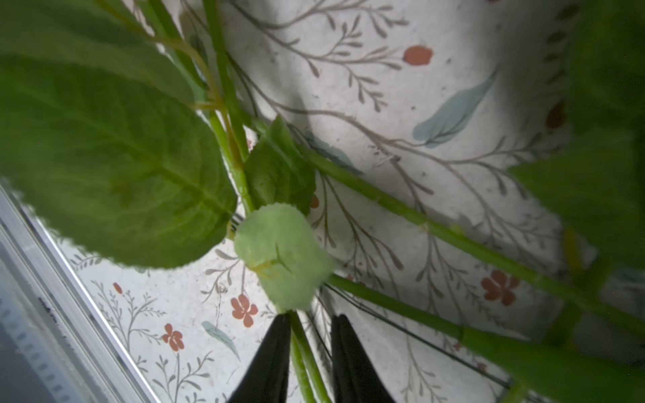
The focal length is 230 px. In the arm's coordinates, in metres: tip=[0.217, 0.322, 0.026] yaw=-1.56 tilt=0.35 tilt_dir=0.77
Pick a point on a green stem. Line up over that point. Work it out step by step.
Green stem: at (307, 347)
Spot straight below the gripper: (322, 298)
Gap right in the image: about -0.006 m
Gap up in the image: about -0.024 m
Image right, in the arm's axes = (cos(yaw), sin(yaw)) = (cos(-1.56), sin(-1.56)) = (0.011, -1.000)
Image up, in the arm's axes = (-sin(yaw), cos(yaw)) = (1.000, 0.011)
Move = gap right * image right + gap up * image up = -0.006 * (0.011, -1.000) + (-0.024) * (1.000, 0.011) = (-0.024, 0.006) m
New position = tip + move = (0.217, 0.322) + (-0.024, 0.006) = (0.193, 0.328) m
Length of the move = sqrt((-0.024)^2 + 0.006^2) = 0.025 m
Lined up already (within 0.02 m)? 0.025 >= 0.02, so no
